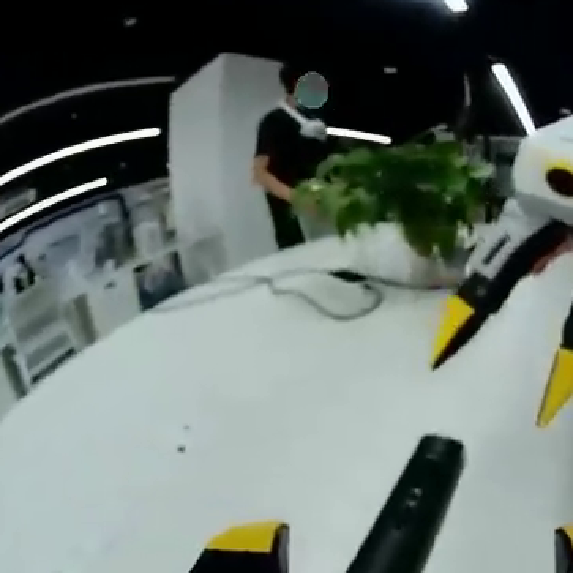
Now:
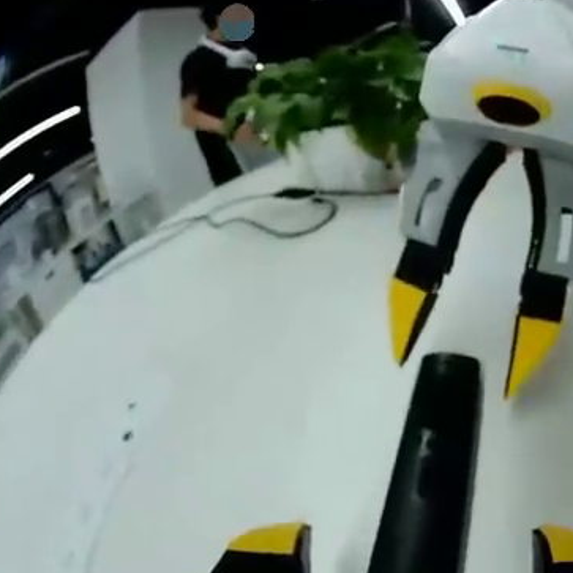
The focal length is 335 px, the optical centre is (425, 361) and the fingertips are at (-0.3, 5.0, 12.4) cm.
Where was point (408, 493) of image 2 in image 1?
[389, 528]
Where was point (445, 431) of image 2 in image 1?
[428, 489]
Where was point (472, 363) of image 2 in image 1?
[458, 446]
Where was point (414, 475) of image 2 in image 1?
[396, 517]
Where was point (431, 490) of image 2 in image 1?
[407, 528]
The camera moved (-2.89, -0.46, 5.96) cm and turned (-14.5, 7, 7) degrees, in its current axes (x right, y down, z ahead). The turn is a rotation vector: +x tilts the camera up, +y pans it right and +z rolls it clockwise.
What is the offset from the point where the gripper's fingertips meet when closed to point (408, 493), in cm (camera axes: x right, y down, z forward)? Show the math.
In image 1: (389, 528)
Lens distortion: too large to triangulate
Depth ≈ 14.7 cm
Right of the camera ≈ -0.8 cm
Down from the camera ≈ 6.2 cm
From the fingertips = (right, down, depth) - fingertips = (-0.8, 6.2, 14.7) - (-0.3, 5.0, 12.4) = (-0.5, 1.2, 2.3) cm
Would the fingertips close on that exact spot? no
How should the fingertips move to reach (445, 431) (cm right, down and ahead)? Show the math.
In image 1: (428, 489)
Lens distortion: small
Without the rotation = (428, 489) rotated by (14.5, -7, -7) degrees = (398, 400)
Disparity in x = 398 - 445 = -47 px
Pixels from centre = 398 - 425 = -27 px
Depth = (focal length · move right - pixels from centre · move ahead) / disparity = (335 · (-2.89) - (-27) · 5.96) / (-47) = (-968.15 - (-160.92)) / (-47) = -807.23 / (-47) = 17.2 cm
Right of the camera = (x - centre x) · depth / focal length = (445 - 425) · 17.2 / 335 = 1.0 cm
Down from the camera = (y - centre y) · depth / focal length = (431 - 361) · 17.2 / 335 = 3.6 cm
From the fingertips = (right, down, depth) - fingertips = (1.0, 3.6, 17.2) - (-0.3, 5.0, 12.4) = (1.3, -1.4, 4.8) cm
Would the fingertips close on that exact spot? no
